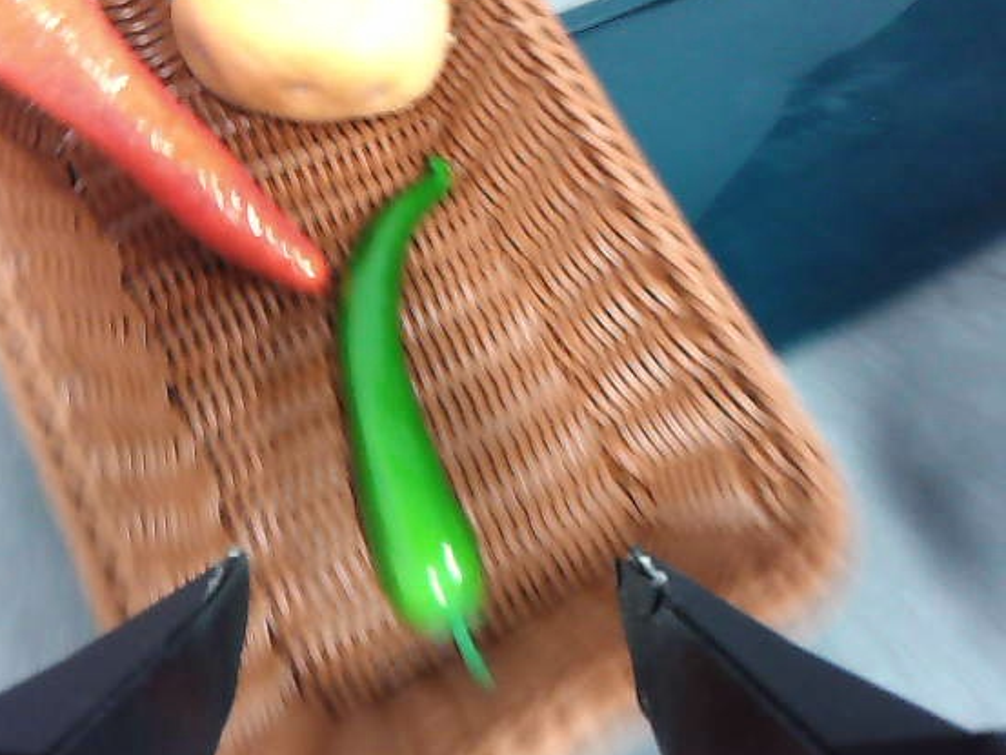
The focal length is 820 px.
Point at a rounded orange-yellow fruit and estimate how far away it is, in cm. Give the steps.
Location: (310, 40)
Opposite edges: (179, 48), (450, 48)
Span in the image = 450 - 179 = 271 px
Real span: about 9.0 cm
Depth = focal length * real span / span in the image = 820 * 9.0 / 271 = 27.2 cm
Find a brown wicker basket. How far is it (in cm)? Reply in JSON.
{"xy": [623, 393], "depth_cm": 27.4}
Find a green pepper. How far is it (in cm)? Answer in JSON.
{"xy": [397, 432], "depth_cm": 24.6}
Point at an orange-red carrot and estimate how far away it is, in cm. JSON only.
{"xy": [115, 111], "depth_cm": 25.1}
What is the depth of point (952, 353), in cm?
31.6
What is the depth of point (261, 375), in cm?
28.0
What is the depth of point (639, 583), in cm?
12.1
